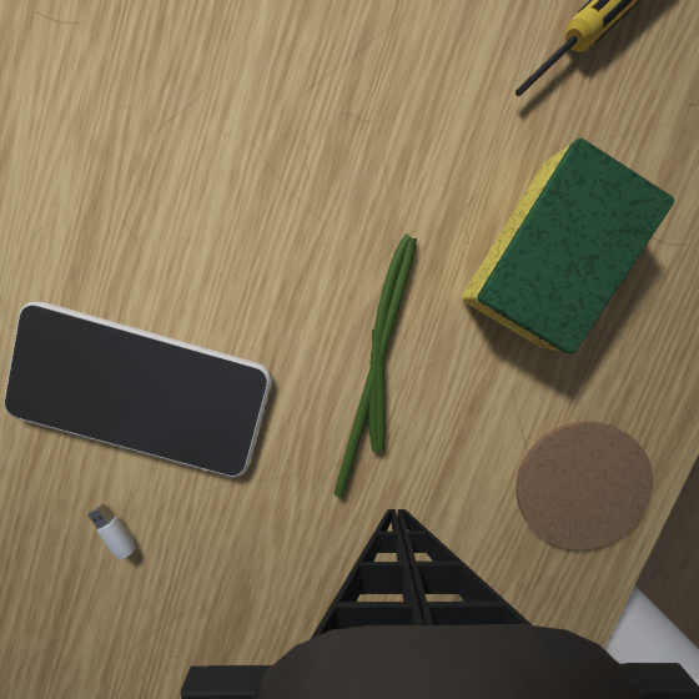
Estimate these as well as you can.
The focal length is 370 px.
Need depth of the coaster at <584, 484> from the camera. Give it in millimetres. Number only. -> 235
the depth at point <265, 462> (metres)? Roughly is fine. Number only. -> 0.24
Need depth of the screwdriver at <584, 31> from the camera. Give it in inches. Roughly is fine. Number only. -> 8
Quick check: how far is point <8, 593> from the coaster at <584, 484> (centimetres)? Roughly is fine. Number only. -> 39
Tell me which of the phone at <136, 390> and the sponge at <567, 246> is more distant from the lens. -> phone
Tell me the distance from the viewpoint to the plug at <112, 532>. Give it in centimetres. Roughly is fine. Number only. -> 23
